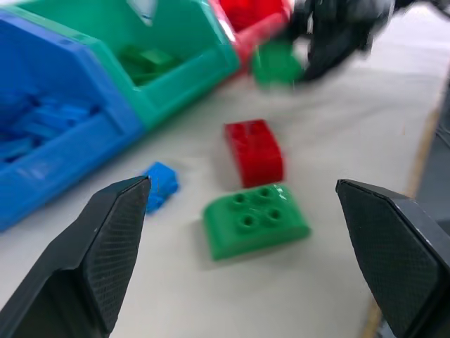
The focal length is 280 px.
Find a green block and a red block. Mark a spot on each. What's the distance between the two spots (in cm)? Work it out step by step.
Green block: at (261, 217), depth ≈ 15.7 cm
Red block: at (250, 139), depth ≈ 20.7 cm
Offset across the image ≈ 5.0 cm
Depth offset = 20.7 − 15.7 = 5.0 cm
Total distance = √(offset across the image² + depth offset²) = √(5.0² + 5.0²) = 7.1 cm
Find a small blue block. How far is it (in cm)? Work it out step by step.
Location: (163, 176)
Edge pixels: (161, 163), (162, 204)
Apparent span = √((162 − 161)² + (204 − 163)²) = 41 px
Real span ≈ 2.9 cm
Depth = focal length × real span / apparent span = 280 × 2.9 / 41 = 19.8 cm
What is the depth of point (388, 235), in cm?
7.2
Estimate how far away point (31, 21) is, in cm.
20.9
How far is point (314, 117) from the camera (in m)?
0.245
